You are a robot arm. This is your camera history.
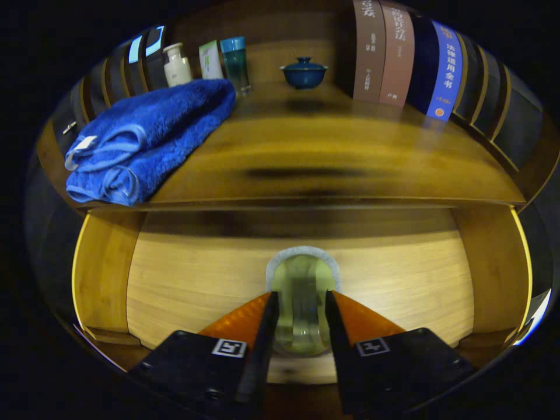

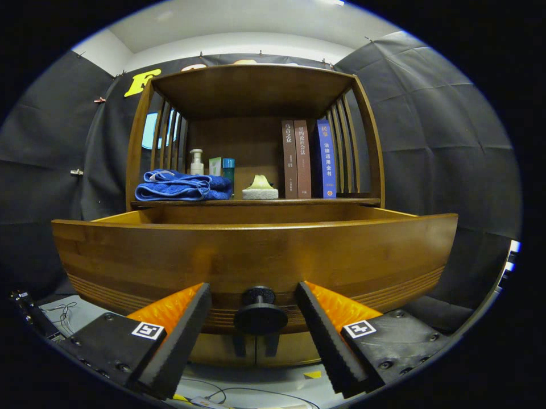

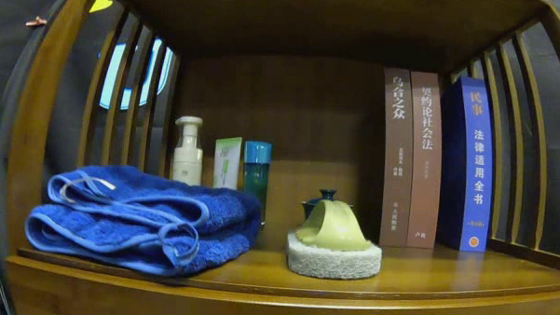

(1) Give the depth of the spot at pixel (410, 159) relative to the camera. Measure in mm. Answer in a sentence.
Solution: The distance between the camera and the spot at pixel (410, 159) comes out to 360 millimeters.
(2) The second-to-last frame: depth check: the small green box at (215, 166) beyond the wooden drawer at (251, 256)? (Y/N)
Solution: Y
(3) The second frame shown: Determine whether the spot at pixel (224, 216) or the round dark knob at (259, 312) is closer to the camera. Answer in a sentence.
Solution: Between the spot at pixel (224, 216) and the round dark knob at (259, 312), the one closer to the camera is the round dark knob at (259, 312).
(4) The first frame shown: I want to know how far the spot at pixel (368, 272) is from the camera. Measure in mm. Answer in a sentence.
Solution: In camera coordinates, the spot at pixel (368, 272) has a depth of 178 millimeters.
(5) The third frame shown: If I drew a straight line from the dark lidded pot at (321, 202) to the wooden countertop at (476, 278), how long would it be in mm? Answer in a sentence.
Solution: The dark lidded pot at (321, 202) and the wooden countertop at (476, 278) are 153 millimeters apart.
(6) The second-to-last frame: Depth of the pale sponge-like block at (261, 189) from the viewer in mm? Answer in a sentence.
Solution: The depth of the pale sponge-like block at (261, 189) is 363 millimeters.
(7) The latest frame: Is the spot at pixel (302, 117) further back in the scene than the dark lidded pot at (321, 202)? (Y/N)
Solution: Y
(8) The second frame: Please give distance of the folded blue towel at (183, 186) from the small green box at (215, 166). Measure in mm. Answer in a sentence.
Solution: The distance of the folded blue towel at (183, 186) from the small green box at (215, 166) is about 266 millimeters.
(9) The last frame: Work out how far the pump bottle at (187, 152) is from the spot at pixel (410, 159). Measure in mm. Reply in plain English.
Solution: Straight-line distance, the pump bottle at (187, 152) to the spot at pixel (410, 159): 306 millimeters.
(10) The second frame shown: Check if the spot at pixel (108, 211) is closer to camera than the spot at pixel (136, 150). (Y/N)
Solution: N
